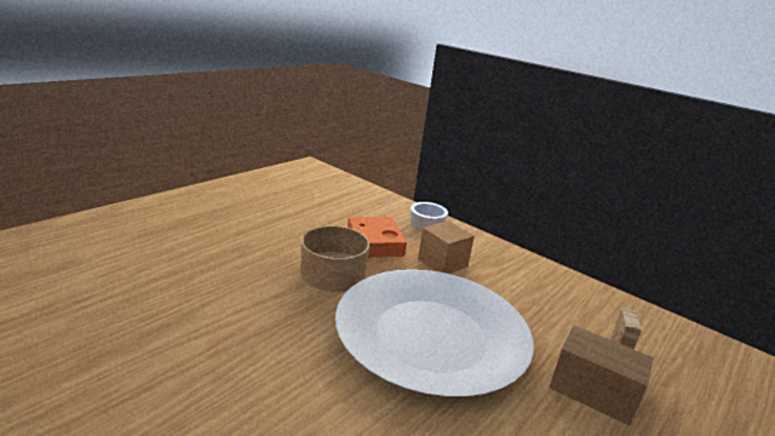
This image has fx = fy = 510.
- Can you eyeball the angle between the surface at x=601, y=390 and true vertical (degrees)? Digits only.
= 0
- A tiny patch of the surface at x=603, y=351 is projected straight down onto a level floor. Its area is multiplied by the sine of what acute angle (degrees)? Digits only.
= 90
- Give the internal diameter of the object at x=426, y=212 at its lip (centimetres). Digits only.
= 4
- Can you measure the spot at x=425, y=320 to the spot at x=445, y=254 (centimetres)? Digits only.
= 10
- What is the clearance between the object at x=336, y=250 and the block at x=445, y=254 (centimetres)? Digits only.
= 7
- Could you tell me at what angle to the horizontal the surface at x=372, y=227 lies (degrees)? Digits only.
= 0
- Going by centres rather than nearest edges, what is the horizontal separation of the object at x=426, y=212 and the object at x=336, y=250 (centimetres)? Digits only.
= 19
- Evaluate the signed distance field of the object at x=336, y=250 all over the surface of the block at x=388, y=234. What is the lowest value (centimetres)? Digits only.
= 1
